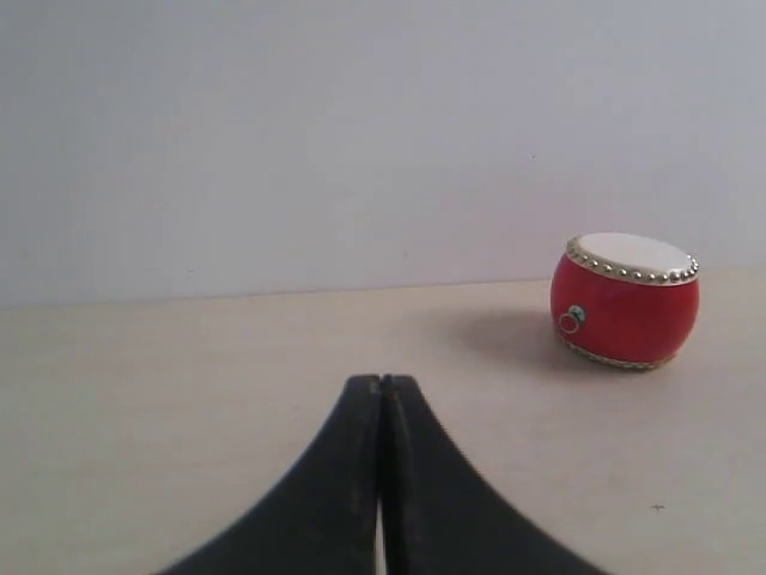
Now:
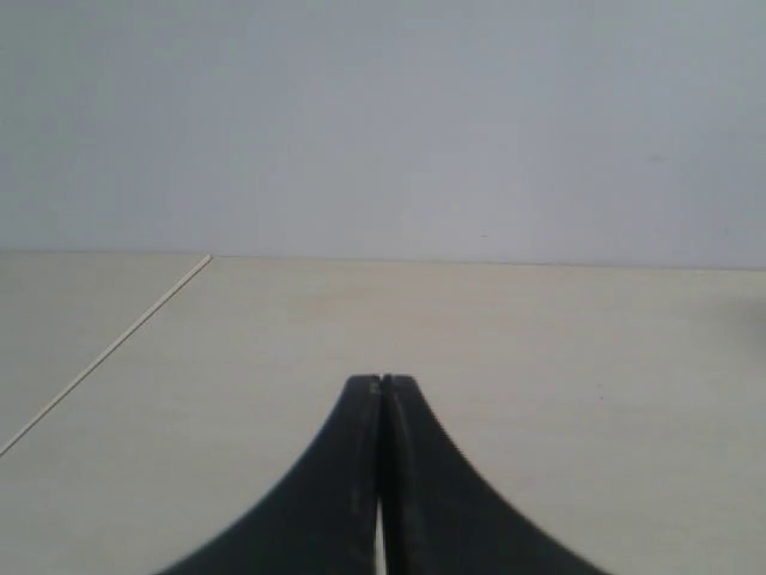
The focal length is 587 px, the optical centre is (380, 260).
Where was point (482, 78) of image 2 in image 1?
[167, 115]
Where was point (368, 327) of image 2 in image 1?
[46, 388]
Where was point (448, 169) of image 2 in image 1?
[140, 207]
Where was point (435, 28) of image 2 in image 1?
[108, 61]
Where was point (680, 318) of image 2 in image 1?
[367, 336]
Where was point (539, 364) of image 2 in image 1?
[238, 399]
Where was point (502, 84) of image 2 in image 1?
[188, 122]
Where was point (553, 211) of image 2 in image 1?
[254, 245]
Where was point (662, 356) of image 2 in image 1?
[350, 373]
